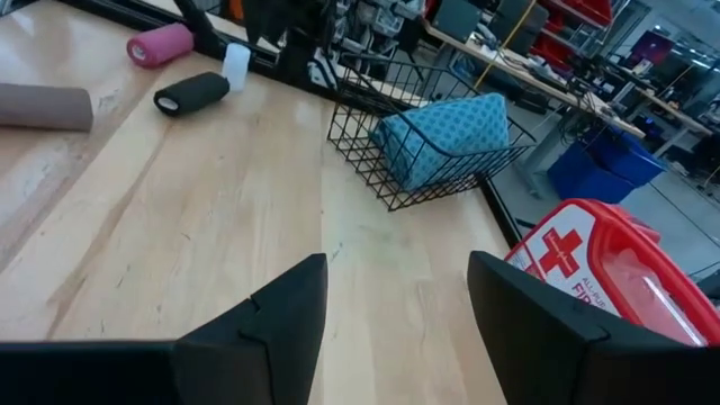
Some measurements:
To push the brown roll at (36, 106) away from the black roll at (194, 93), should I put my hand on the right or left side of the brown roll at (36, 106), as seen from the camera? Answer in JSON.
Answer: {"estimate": "right"}
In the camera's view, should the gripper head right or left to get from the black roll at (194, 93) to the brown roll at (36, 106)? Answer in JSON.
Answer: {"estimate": "left"}
